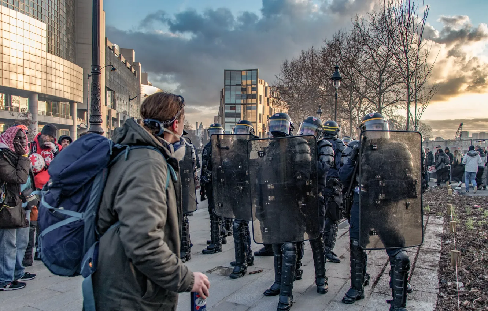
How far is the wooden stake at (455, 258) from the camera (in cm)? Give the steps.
Endpoints: (455, 250), (455, 266)
Actual size ≈ 20.5 cm
Size in pixels = 266 - 250 = 16 px
Focal length ≈ 340 px
Distance from the camera = focal length * actual size / size in pixels = 340 * 20.5 / 16 = 435.6 cm
